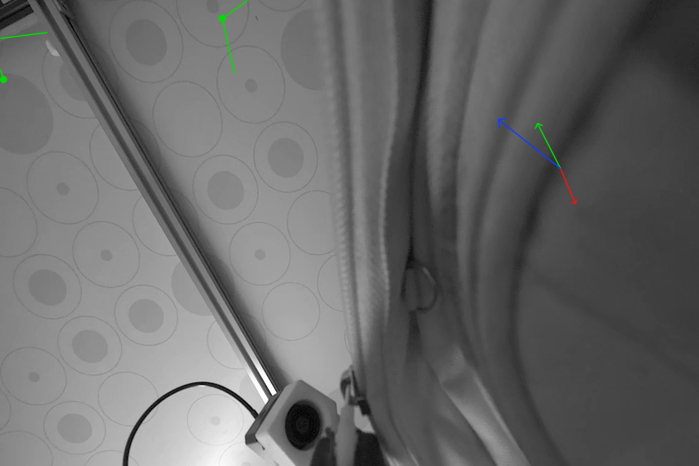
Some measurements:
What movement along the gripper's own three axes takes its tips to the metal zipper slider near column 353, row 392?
Right 0.1 centimetres, up 2.9 centimetres, back 0.6 centimetres.

